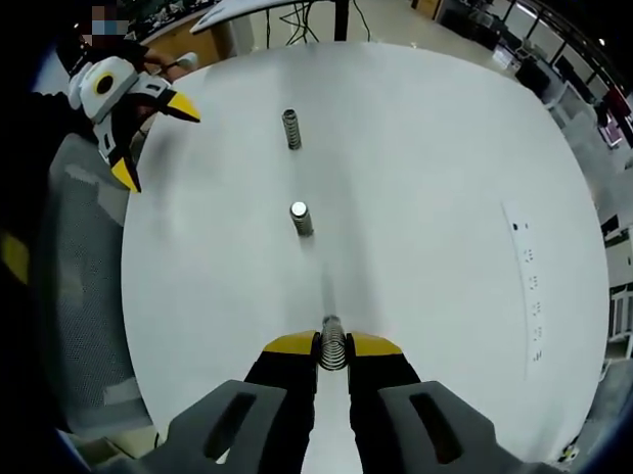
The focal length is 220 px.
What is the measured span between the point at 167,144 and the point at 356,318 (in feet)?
1.24

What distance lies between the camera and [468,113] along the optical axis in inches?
10.89

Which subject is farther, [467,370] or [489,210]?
[489,210]

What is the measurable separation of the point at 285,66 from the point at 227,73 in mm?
126

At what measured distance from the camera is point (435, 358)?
0.593 feet

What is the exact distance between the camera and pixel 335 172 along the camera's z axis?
9.53 inches

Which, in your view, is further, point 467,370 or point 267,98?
point 267,98

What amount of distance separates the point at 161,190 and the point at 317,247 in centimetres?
24.0

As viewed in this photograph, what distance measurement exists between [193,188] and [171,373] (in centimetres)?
23.8

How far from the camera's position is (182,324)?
199 mm

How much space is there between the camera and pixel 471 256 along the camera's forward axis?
0.686 feet

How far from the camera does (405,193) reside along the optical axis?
23.3 centimetres

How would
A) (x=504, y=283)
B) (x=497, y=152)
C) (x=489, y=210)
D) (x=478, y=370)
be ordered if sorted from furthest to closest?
(x=497, y=152) → (x=489, y=210) → (x=504, y=283) → (x=478, y=370)

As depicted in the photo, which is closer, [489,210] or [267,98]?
[489,210]

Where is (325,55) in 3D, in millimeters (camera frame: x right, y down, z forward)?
(12, -367, 324)

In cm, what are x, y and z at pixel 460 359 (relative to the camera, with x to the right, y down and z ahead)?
(16.2, 14.0, 17.7)

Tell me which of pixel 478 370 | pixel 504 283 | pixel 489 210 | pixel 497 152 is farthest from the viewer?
pixel 497 152

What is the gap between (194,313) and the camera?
0.20 meters

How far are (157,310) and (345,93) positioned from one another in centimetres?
40.2

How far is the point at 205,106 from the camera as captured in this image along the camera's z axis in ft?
0.96

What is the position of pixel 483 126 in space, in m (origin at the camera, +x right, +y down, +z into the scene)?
(0.301, -0.207, 0.269)

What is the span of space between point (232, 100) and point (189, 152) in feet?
0.38

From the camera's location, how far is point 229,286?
210mm
